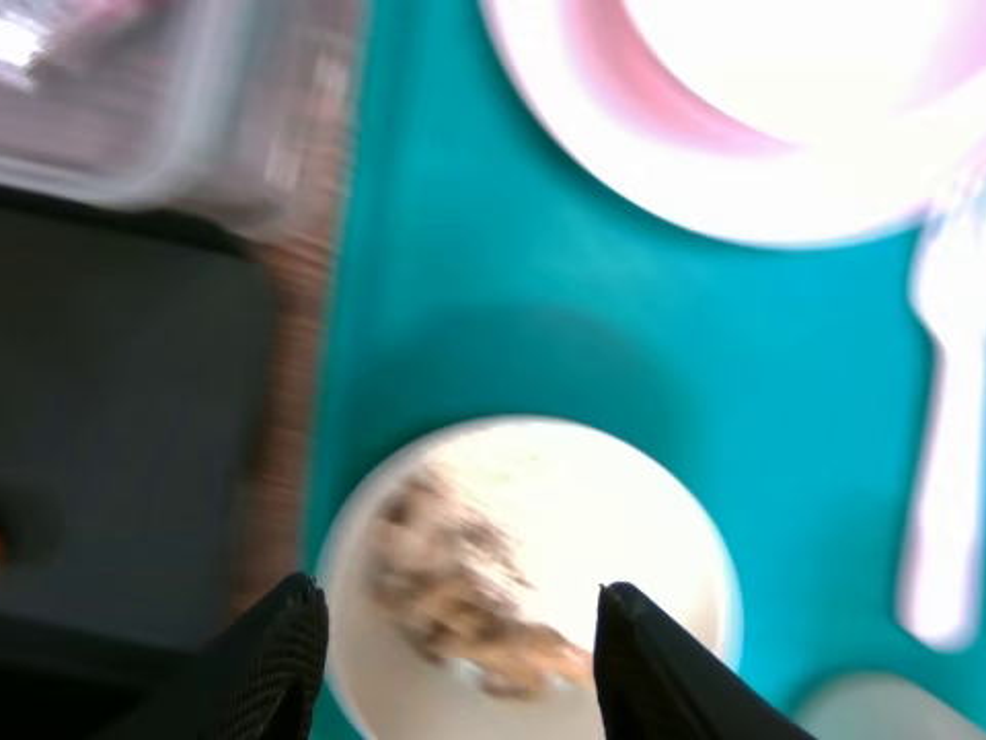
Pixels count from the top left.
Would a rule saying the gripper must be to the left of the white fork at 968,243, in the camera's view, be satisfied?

yes

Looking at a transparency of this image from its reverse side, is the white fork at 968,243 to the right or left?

left

